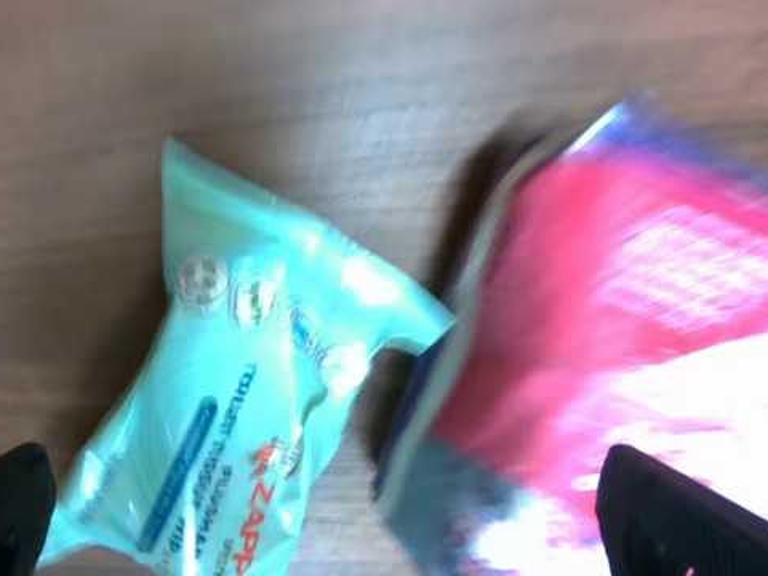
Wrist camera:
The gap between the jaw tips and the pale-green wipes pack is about 5.7cm.
